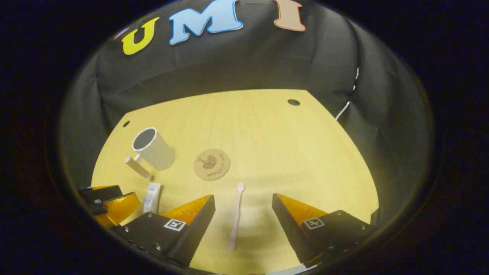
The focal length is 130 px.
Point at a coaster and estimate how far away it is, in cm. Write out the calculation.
Position in the image: (212, 164)
Endpoints: (194, 173), (228, 156)
Size in pixels = sqrt((228 - 194)^2 + (173 - 156)^2) = 38 px
Actual size ≈ 9.0 cm
Distance = focal length * actual size / size in pixels = 130 * 9.0 / 38 = 30.8 cm
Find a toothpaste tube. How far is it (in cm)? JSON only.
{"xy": [152, 198], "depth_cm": 19.7}
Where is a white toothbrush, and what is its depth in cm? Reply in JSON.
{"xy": [236, 215], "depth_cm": 20.3}
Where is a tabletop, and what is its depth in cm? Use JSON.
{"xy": [286, 152], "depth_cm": 29.4}
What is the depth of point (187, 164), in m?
0.29
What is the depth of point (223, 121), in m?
0.40
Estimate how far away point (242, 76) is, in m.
0.48
